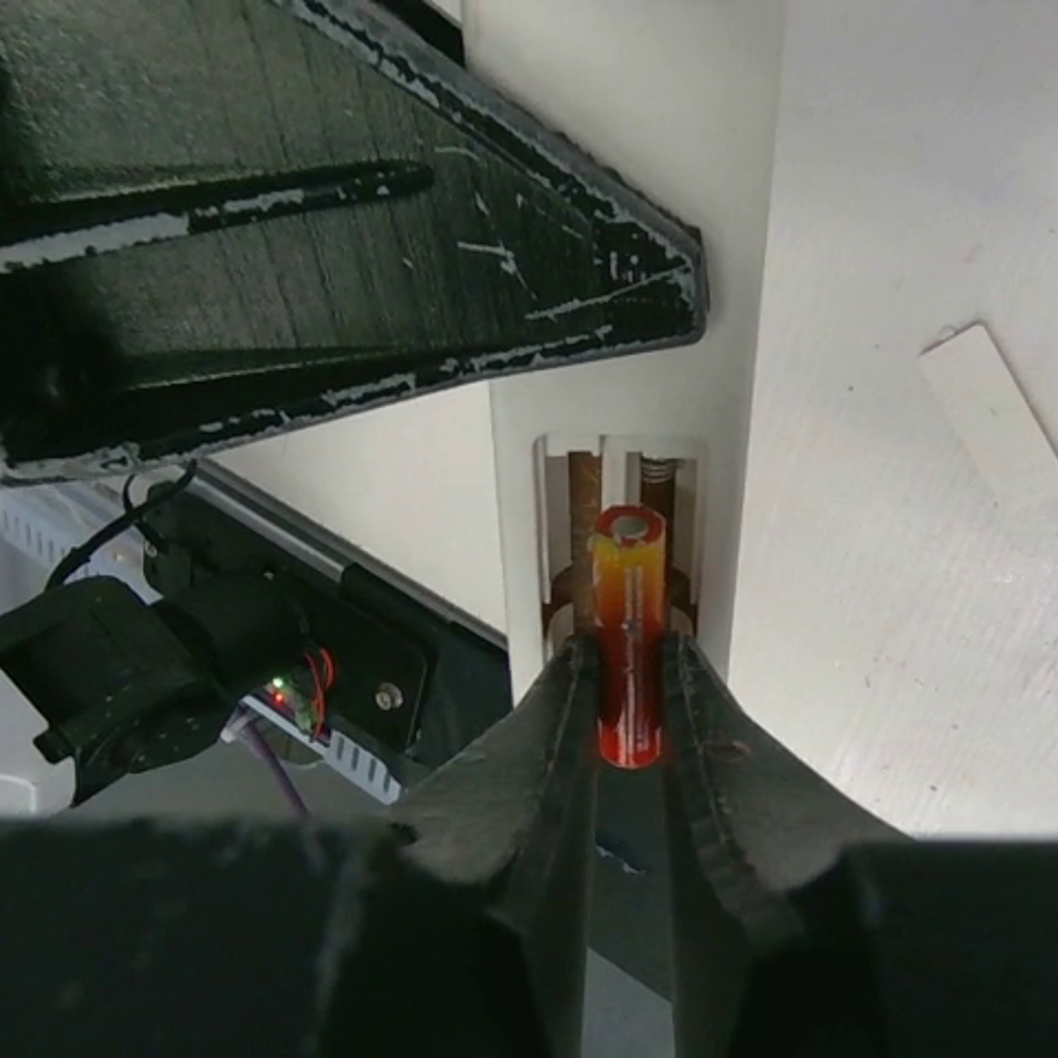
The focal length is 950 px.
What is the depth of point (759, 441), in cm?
35.8
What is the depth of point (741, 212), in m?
0.113
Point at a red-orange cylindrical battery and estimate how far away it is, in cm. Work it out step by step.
Pixel: (631, 530)
Edge pixels: (629, 505), (629, 768)
Apparent size = 768 − 505 = 263 px
Real size ≈ 3.9 cm
Depth = focal length × real size / apparent size = 950 × 3.9 / 263 = 14.1 cm
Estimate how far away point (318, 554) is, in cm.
48.8
